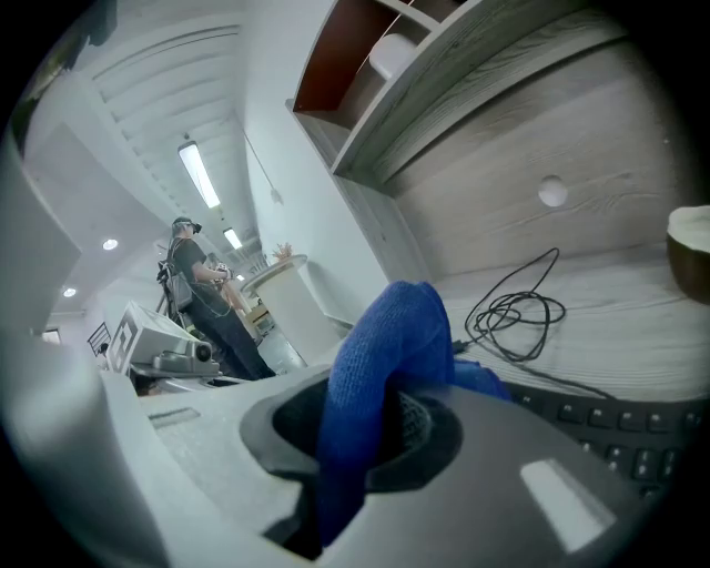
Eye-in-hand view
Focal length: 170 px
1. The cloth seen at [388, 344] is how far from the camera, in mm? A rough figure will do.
~80 mm
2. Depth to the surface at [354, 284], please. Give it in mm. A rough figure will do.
~999 mm
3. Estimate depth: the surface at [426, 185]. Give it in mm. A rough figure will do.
~316 mm
